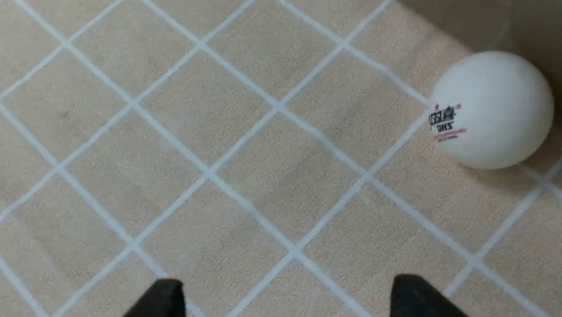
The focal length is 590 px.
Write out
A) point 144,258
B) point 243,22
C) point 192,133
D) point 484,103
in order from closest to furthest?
point 484,103
point 144,258
point 192,133
point 243,22

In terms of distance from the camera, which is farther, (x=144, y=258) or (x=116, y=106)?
(x=116, y=106)

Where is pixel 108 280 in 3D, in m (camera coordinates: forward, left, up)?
(0.218, 0.064, -0.045)

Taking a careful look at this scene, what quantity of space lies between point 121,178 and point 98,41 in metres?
0.071

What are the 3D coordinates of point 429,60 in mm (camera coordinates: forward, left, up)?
(247, -61, 40)

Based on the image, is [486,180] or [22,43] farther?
[22,43]

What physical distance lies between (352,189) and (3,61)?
16.7cm

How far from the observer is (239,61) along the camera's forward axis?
256mm

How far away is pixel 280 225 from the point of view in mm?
222

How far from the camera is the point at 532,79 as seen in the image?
19.8cm

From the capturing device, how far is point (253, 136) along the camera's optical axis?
0.784ft

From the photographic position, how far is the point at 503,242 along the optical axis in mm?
212

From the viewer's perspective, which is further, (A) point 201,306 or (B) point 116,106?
(B) point 116,106

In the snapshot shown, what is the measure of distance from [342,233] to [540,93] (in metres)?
0.082

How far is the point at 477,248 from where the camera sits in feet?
0.694

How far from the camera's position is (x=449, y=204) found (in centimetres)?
21.9

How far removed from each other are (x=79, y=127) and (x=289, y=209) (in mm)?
97

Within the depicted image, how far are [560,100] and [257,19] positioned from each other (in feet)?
0.416

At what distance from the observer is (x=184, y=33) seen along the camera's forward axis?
0.265m

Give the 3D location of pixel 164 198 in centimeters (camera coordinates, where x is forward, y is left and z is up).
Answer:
(23.1, 4.5, -1.6)

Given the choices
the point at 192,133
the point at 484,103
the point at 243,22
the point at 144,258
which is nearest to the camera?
the point at 484,103

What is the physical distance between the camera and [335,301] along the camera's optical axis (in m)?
0.208

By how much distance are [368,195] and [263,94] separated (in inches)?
2.43
